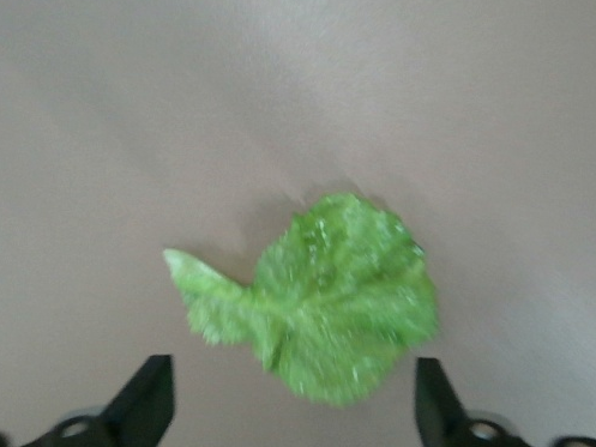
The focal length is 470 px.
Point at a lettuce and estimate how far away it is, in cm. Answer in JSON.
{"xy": [338, 297], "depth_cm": 28.7}
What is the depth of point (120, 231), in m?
0.305
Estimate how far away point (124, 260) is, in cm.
30.8
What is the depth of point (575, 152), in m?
0.267
